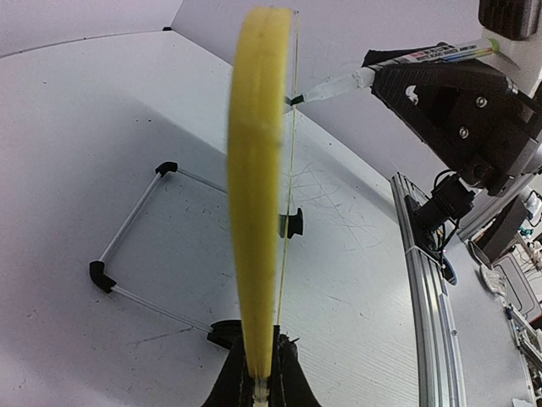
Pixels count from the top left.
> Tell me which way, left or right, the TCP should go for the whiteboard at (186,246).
left
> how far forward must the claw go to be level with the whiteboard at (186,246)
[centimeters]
14.8 cm
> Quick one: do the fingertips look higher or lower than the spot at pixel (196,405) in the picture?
higher
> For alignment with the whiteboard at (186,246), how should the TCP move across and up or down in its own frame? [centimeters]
left by 7.1 cm; down by 6.2 cm
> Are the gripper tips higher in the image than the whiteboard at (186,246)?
no
